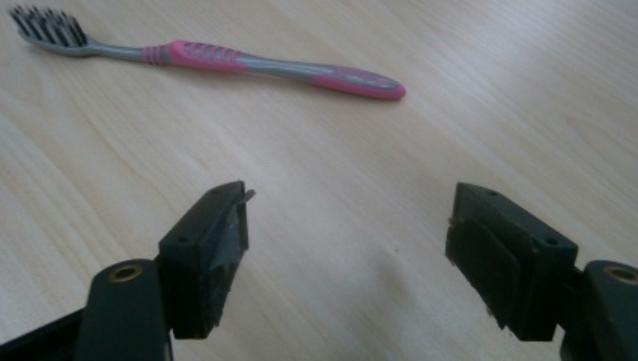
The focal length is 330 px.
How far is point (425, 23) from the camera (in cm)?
20.4
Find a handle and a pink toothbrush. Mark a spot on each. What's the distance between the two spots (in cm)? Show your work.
Handle: at (197, 56), depth ≈ 15.6 cm
Pink toothbrush: at (50, 29), depth ≈ 15.4 cm
Offset across the image ≈ 7.0 cm
Depth offset = 15.6 − 15.4 = 0.2 cm
Distance = √(offset across the image² + depth offset²) = √(7.0² + 0.2²) = 7.0 cm
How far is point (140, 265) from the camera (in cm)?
6.4
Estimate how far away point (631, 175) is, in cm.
16.9
